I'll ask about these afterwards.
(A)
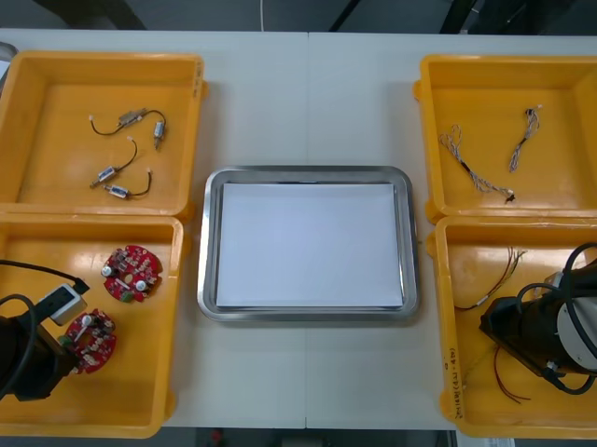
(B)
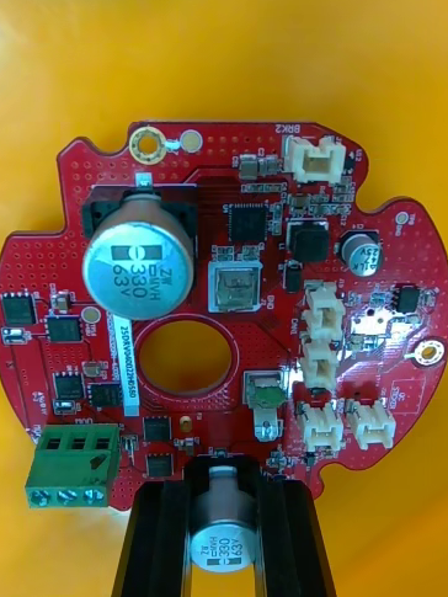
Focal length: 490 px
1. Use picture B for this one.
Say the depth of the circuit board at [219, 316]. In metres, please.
Approx. 0.100 m.
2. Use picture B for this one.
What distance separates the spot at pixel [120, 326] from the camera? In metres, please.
Approx. 0.098 m.
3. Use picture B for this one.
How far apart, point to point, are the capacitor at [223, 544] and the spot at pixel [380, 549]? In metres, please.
Approx. 0.078 m.
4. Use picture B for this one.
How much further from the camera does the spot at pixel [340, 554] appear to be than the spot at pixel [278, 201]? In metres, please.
Approx. 0.061 m.
